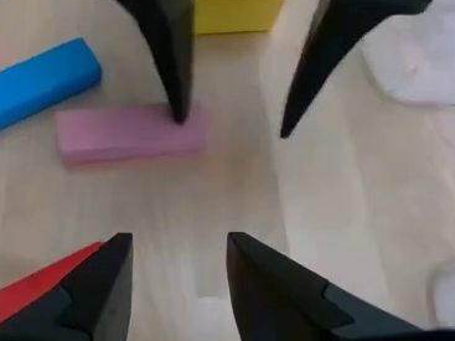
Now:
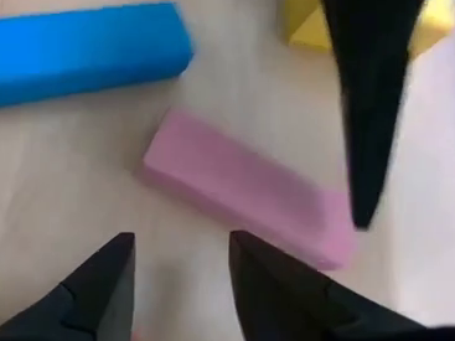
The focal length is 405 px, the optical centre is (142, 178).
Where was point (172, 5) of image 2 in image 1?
[82, 39]
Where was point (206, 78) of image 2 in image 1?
[121, 79]
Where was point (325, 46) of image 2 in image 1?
[206, 30]
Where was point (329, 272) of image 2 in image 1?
[228, 185]
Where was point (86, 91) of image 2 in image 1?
[40, 110]
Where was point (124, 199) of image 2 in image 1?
[77, 170]
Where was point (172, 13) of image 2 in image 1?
[83, 44]
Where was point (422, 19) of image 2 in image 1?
out of view
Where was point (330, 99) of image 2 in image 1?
[218, 67]
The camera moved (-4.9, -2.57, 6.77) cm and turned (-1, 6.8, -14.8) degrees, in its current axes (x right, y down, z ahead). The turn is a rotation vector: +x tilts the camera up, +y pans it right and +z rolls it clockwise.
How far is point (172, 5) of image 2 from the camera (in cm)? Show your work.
Same point in image 1: (82, 39)
Lens distortion: small
With the camera's turn undone = (82, 39) rotated by (1, -6.8, 14.8) degrees = (72, 11)
Parallax in x = 72 - 172 = -100 px
Pixels from centre = 72 - 142 = -70 px
Depth = (focal length * move right - pixels from centre * move ahead) / parallax = (405 * (-4.9) - (-70) * 6.77) / (-100) = (-1984.5 - (-473.9)) / (-100) = -1510.6 / (-100) = 15.1 cm
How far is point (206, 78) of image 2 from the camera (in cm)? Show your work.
Same point in image 1: (121, 79)
Lens distortion: small
With the camera's turn undone = (121, 79) rotated by (1, -6.8, 14.8) degrees = (100, 62)
Parallax in x = 100 - 206 = -106 px
Pixels from centre = 100 - 142 = -42 px
Depth = (focal length * move right - pixels from centre * move ahead) / parallax = (405 * (-4.9) - (-42) * 6.77) / (-106) = (-1984.5 - (-284.34)) / (-106) = -1700.16 / (-106) = 16.0 cm
